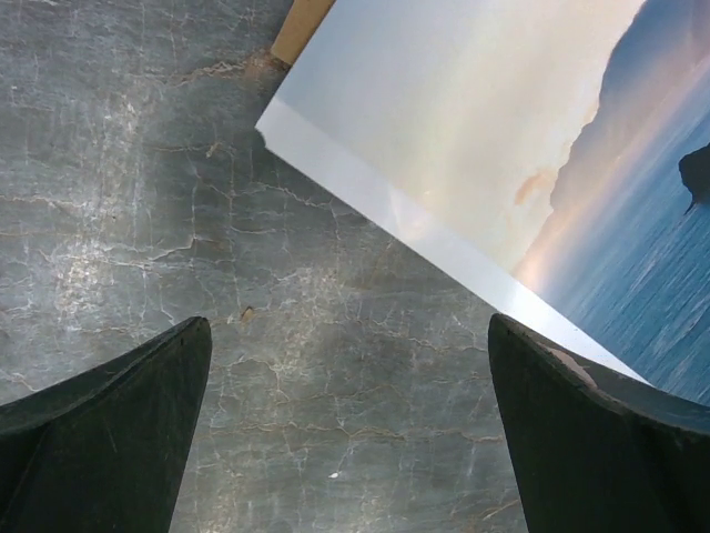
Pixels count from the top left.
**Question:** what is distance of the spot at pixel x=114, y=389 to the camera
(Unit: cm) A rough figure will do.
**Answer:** 9 centimeters

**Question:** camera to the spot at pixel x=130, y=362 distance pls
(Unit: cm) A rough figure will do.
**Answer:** 10 centimeters

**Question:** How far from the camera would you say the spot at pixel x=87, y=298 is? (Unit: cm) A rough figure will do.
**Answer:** 19 centimeters

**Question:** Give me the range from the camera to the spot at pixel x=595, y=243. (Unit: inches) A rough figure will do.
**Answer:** 10 inches

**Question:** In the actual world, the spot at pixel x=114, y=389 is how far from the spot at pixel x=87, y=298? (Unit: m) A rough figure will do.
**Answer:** 0.12 meters

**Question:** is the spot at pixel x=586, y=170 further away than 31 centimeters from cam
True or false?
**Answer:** False

